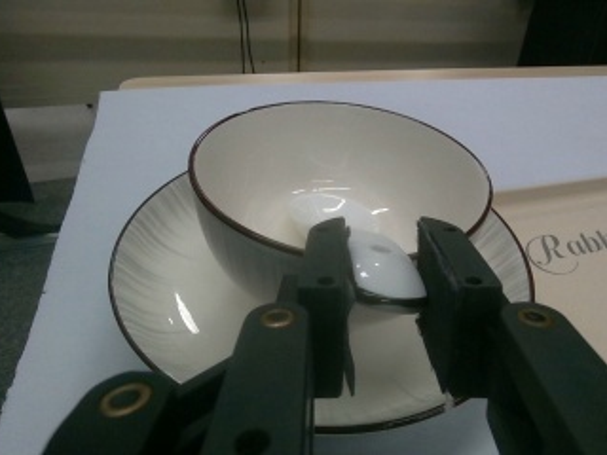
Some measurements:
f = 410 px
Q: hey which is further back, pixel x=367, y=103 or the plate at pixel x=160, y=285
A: Pixel x=367, y=103 is farther.
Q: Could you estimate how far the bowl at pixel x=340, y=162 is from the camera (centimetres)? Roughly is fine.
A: 21 centimetres.
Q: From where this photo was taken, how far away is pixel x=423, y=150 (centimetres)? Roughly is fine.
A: I'd say 19 centimetres.
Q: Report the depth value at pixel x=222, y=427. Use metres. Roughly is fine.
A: Around 0.05 metres.
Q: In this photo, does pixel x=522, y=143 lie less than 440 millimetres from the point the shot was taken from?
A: Yes.
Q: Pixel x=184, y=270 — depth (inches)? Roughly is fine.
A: About 8 inches from the camera.
